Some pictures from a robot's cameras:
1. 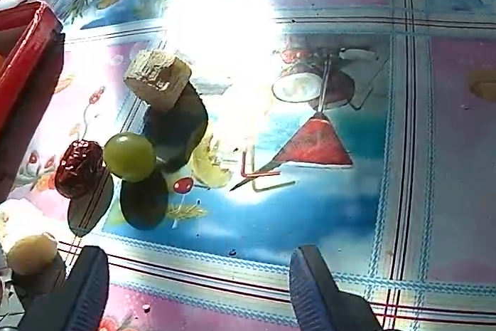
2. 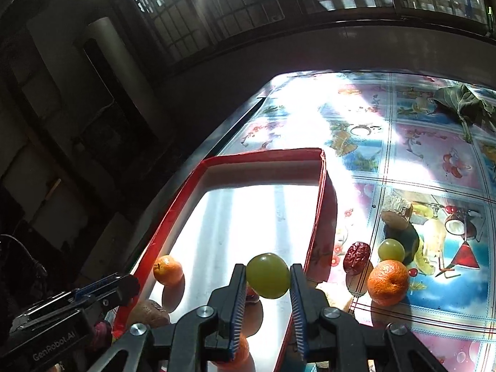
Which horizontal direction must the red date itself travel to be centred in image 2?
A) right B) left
B)
